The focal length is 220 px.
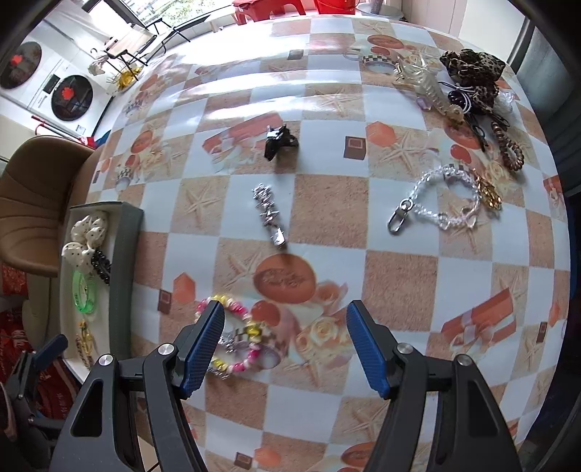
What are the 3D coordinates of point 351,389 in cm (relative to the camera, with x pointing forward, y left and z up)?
(15.7, -5.7, -12.1)

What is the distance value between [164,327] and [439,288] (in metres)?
0.270

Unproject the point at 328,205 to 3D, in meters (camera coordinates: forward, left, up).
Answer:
(0.184, -0.037, 0.036)

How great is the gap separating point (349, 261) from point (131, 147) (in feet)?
1.173

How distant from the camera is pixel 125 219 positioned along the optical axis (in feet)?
0.684

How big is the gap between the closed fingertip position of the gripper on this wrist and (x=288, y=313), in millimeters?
53

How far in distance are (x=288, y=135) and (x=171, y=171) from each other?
148 mm

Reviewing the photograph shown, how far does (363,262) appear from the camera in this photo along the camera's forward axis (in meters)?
0.172

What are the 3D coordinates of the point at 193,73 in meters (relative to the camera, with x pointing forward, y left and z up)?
(0.260, 0.150, 0.286)

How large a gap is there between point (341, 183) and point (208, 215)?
0.425ft

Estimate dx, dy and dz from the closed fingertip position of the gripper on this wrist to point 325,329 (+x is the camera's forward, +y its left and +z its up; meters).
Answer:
(0.042, -0.032, -0.030)

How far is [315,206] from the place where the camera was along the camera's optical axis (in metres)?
0.187

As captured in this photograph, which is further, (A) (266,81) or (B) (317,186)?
(A) (266,81)

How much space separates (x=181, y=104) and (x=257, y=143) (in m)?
0.168

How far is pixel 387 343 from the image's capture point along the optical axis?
0.076m

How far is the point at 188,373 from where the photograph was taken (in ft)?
0.213

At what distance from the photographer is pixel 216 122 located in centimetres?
22.9

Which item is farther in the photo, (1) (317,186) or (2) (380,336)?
(1) (317,186)

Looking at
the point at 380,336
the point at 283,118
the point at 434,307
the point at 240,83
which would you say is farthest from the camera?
the point at 240,83

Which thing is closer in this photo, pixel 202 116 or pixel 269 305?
pixel 269 305

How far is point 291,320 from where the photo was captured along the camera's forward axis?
7.02 inches

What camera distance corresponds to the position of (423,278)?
0.157m

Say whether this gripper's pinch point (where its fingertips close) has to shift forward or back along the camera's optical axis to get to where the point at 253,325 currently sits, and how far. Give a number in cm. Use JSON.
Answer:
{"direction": "forward", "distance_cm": 5.1}

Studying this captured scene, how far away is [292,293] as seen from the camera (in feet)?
0.594

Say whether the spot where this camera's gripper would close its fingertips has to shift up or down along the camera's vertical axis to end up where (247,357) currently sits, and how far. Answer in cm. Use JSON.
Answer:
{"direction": "down", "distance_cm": 5.9}

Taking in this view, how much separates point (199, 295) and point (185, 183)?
12.3cm

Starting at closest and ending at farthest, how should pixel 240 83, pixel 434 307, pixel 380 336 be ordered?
1. pixel 380 336
2. pixel 434 307
3. pixel 240 83
